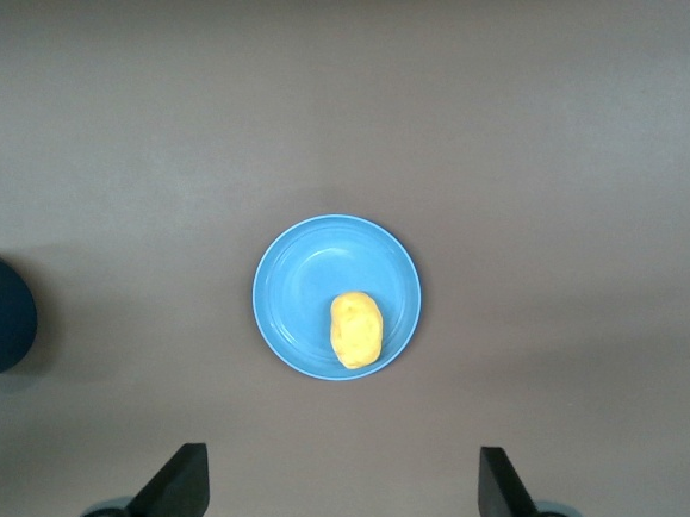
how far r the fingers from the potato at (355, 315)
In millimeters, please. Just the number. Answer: 364
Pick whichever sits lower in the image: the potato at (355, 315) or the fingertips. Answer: the fingertips
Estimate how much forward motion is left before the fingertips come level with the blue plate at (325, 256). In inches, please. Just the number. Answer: 15.8
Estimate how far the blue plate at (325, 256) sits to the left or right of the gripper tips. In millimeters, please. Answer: 49 to the left
